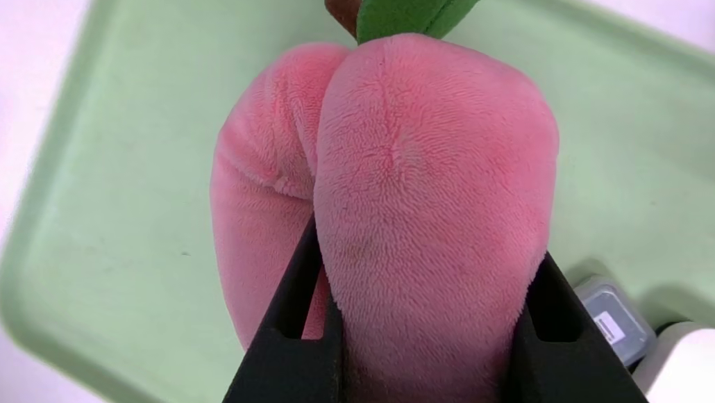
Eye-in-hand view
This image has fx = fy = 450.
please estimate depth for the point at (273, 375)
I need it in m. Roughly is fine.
0.07 metres

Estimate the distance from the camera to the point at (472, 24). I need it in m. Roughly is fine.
0.20 metres

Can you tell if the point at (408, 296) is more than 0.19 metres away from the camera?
no

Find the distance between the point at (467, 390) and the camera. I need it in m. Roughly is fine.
0.08 metres

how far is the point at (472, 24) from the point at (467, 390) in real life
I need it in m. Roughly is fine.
0.17 metres

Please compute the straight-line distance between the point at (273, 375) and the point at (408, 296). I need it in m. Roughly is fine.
0.03 metres

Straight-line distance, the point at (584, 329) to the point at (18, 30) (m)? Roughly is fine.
0.30 metres

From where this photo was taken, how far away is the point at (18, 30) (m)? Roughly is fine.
0.25 metres

